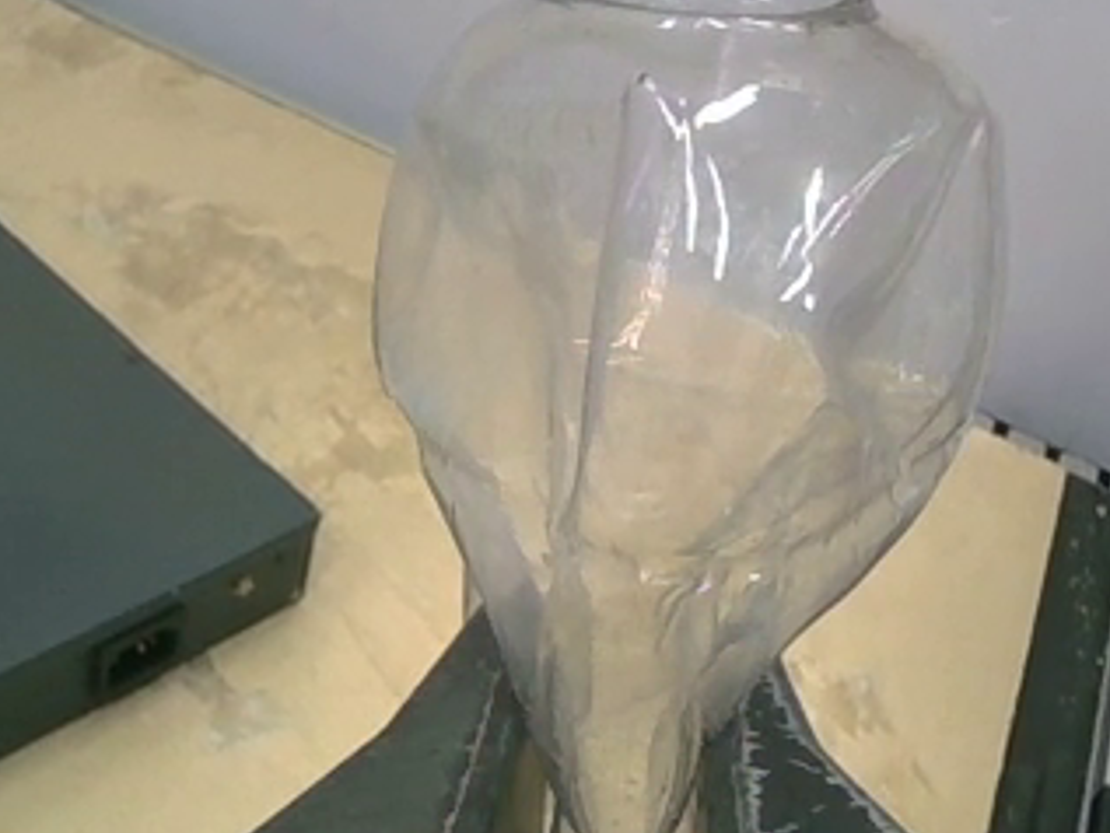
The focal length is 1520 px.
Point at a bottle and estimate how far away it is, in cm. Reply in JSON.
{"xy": [684, 320], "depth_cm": 11.0}
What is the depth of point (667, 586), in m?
0.111
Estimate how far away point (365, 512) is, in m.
0.584
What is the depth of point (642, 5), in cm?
11.0
